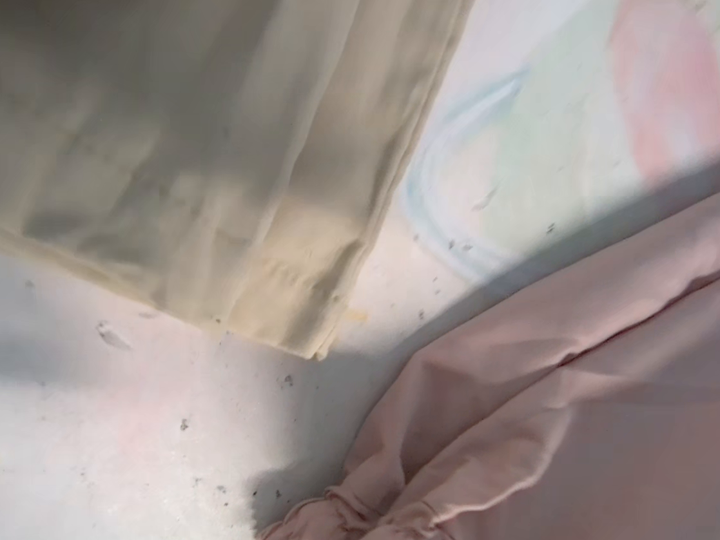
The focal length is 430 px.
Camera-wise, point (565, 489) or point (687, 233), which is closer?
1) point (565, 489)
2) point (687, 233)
1)
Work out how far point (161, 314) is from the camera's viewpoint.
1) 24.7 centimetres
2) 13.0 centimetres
2)
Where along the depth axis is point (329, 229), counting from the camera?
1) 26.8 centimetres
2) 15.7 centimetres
2)
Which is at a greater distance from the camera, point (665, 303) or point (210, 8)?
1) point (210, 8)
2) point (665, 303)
2)
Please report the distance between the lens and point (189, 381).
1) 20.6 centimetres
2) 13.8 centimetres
2)
